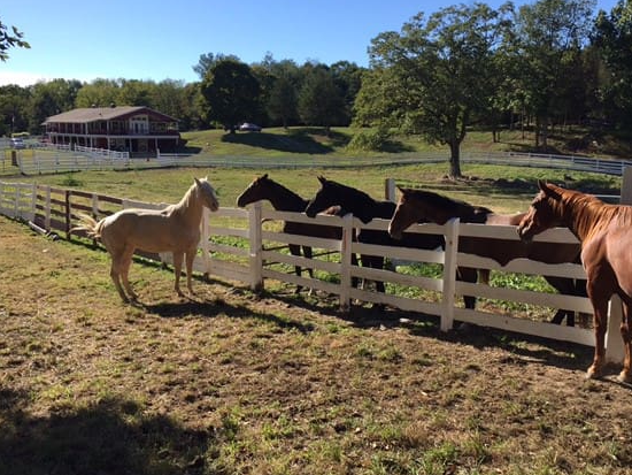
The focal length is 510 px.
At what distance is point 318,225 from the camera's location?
8.39 meters

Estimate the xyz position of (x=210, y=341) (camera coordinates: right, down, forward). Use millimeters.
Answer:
(-1240, 1220, 6093)

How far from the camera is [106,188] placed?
2625 centimetres

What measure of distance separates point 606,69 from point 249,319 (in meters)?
61.9

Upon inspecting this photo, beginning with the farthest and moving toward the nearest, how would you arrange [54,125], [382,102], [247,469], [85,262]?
[54,125] > [382,102] > [85,262] > [247,469]

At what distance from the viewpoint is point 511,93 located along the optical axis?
38.3m

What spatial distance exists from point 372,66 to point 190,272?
105ft

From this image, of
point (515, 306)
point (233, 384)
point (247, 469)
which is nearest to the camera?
point (247, 469)

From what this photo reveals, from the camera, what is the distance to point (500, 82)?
1398 inches

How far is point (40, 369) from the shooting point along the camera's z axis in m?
5.43

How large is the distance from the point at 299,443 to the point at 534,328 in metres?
3.07

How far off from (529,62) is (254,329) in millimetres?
38409

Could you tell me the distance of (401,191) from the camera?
6.45 metres

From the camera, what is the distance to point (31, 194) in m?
16.3

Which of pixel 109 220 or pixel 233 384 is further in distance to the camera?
pixel 109 220

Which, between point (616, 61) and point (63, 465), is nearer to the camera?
point (63, 465)

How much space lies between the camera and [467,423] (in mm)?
4013

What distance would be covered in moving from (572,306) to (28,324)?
262 inches

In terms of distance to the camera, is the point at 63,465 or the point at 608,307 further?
the point at 608,307

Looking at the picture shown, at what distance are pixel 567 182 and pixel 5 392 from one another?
113 feet

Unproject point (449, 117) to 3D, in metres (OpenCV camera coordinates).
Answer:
(9.52, -8.50, 35.93)

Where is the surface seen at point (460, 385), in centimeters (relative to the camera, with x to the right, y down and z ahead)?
(133, 136, 471)

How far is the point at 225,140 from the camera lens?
7110 cm
